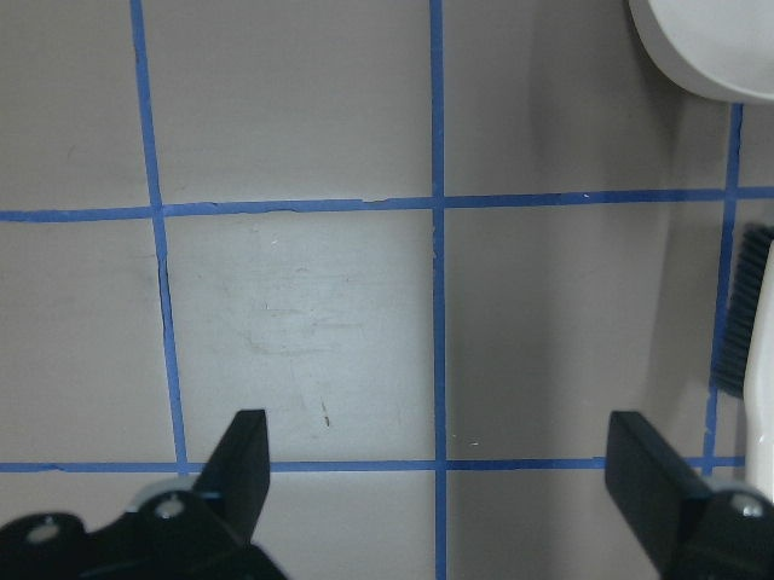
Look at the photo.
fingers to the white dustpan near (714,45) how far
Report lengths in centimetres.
43.5
